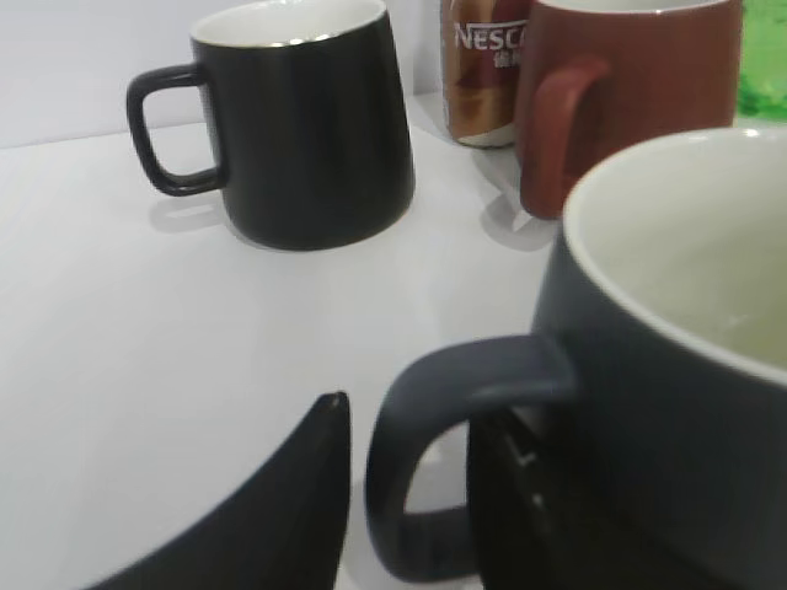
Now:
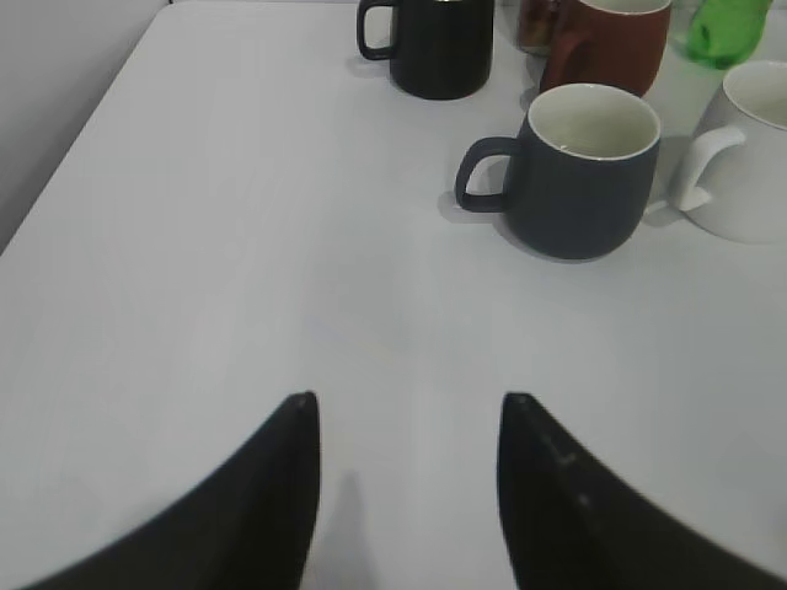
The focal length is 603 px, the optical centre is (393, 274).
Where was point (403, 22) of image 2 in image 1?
[223, 111]
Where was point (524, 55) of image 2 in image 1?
[467, 151]
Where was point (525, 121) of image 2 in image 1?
[564, 269]
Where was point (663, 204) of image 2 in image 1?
out of view
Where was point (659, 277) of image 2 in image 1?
out of view
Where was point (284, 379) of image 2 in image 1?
out of view
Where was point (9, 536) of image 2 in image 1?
out of view
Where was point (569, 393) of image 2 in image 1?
out of view
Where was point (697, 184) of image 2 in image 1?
out of view
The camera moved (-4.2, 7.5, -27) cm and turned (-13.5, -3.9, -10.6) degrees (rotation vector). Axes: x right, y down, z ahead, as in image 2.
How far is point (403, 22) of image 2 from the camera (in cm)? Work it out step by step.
In image 1: (223, 111)
Lens distortion: small
Without the rotation = (223, 111) rotated by (13.5, 3.9, 10.6) degrees = (301, -79)
Disparity in x = 301 − 403 = -102 px
Pixels from centre = 301 − 393 = -92 px
Depth = (focal length × move right − pixels from centre × move ahead) / disparity = (603 × (-4.2) − (-92) × (-27)) / (-102) = (-2532.6 − 2484) / (-102) = -5016.6 / (-102) = 49.2 cm
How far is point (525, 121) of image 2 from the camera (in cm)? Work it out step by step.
In image 1: (564, 269)
Lens distortion: small
Without the rotation = (564, 269) rotated by (13.5, 3.9, 10.6) degrees = (625, 161)
Disparity in x = 625 − 525 = 100 px
Pixels from centre = 625 − 393 = 232 px
Depth = (focal length × move right − pixels from centre × move ahead) / disparity = (603 × (-4.2) − 232 × (-27)) / 100 = (-2532.6 − (-6264)) / 100 = 3731.4 / 100 = 37.3 cm
